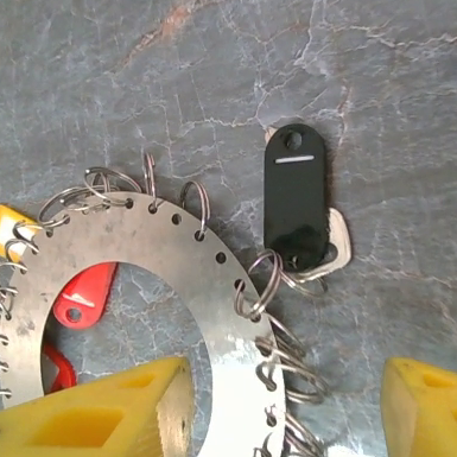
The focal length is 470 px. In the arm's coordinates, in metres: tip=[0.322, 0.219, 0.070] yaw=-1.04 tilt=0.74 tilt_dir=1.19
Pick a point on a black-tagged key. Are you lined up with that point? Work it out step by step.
Black-tagged key: pixel (296, 196)
Where the gripper would land, going straight down: (374, 336)
Gap right in the picture: about -0.024 m
Gap up in the picture: about 0.044 m
Picture right, in the arm's axes = (cos(yaw), sin(yaw)) = (cos(-1.04), sin(-1.04)) = (0.506, -0.862)
Picture up, in the arm's axes = (-sin(yaw), cos(yaw)) = (0.862, 0.506)
Move = gap right * picture right + gap up * picture up = -0.024 * (0.506, -0.862) + 0.044 * (0.862, 0.506) = (0.026, 0.043) m
New position = tip + move = (0.322, 0.219) + (0.026, 0.043) = (0.348, 0.262) m
Length of the move = sqrt(0.026^2 + 0.043^2) = 0.050 m
Lined up (within 0.02 m)? 0.050 >= 0.02, so no
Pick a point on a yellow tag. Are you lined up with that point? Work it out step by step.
Yellow tag: pixel (1, 226)
Where the gripper would land, going straight down: (374, 336)
Gap right in the picture: about -0.183 m
Gap up in the picture: about 0.038 m
Picture right, in the arm's axes = (cos(yaw), sin(yaw)) = (cos(-1.04), sin(-1.04)) = (0.506, -0.862)
Picture up, in the arm's axes = (-sin(yaw), cos(yaw)) = (0.862, 0.506)
Move = gap right * picture right + gap up * picture up = -0.183 * (0.506, -0.862) + 0.038 * (0.862, 0.506) = (-0.060, 0.177) m
New position = tip + move = (0.322, 0.219) + (-0.060, 0.177) = (0.262, 0.396) m
Length of the move = sqrt((-0.060)^2 + 0.177^2) = 0.187 m
Lined up (within 0.02 m)? 0.187 >= 0.02, so no
